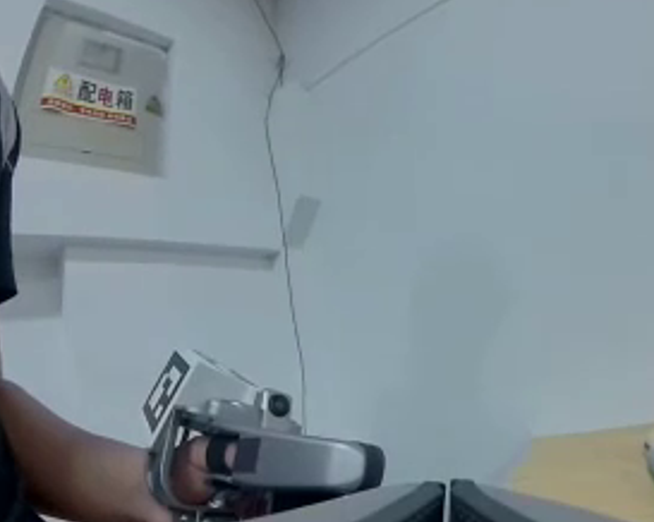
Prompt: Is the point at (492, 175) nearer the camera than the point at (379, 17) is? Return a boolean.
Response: true

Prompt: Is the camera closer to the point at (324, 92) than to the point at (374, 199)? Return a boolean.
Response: false

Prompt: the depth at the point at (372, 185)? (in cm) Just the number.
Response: 118.1

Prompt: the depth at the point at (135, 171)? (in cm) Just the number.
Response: 107.5

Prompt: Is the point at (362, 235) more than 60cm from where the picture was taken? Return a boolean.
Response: true

